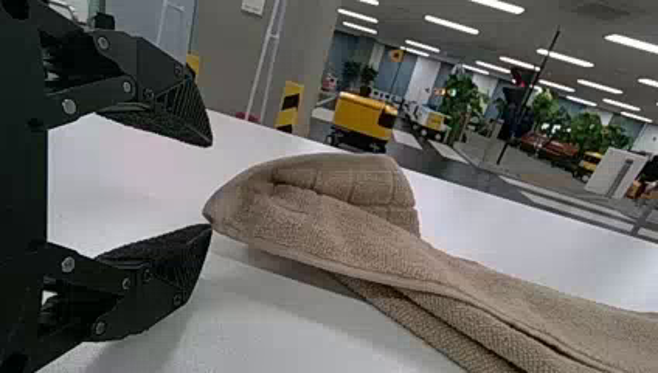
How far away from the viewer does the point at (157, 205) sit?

About 27.4cm.

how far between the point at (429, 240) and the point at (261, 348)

Looks like 23.1cm.

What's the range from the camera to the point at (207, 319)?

Roughly 17.8cm from the viewpoint.

